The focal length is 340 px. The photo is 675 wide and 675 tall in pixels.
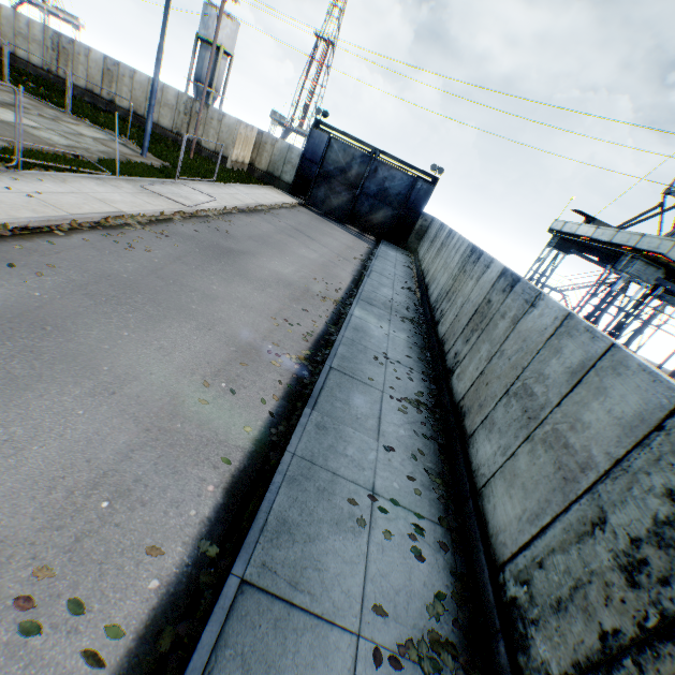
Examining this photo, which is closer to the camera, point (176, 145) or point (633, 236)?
point (633, 236)

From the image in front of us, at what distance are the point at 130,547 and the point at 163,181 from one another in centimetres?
1641

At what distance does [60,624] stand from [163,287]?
6705mm

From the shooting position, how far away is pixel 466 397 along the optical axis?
24.0 feet

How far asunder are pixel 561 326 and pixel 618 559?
3.27m

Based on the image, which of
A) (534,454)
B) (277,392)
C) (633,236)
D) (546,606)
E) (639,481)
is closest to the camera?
(639,481)

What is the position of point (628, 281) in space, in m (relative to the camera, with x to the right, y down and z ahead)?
(15.53, -2.99, 18.46)

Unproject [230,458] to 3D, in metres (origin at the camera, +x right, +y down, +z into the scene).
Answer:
(-1.55, 1.74, 4.94)

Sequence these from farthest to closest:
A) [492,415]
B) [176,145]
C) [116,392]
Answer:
[176,145]
[492,415]
[116,392]

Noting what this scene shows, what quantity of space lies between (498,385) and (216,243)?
409 inches

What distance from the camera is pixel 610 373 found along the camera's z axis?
13.2ft

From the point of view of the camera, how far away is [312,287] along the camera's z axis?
1261cm

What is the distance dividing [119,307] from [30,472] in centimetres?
387

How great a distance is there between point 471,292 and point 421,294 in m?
7.13

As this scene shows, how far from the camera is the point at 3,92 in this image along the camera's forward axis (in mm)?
17550

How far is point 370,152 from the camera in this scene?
2763 centimetres

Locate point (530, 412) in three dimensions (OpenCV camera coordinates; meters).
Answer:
(2.84, 1.10, 5.08)

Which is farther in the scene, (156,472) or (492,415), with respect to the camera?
(492,415)

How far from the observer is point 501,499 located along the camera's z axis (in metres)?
4.81

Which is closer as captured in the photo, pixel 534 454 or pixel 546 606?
pixel 546 606

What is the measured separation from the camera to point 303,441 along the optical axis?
5.54m

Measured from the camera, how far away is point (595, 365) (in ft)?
14.2

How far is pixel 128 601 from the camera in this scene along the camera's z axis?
10.4 ft
